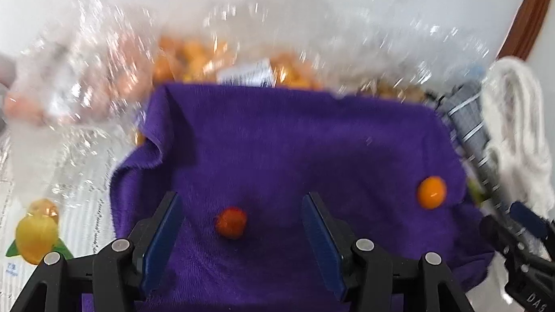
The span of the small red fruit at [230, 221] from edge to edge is 2.1 cm.
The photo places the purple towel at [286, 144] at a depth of 23.3 cm.
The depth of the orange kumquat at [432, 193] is 18.3 cm.
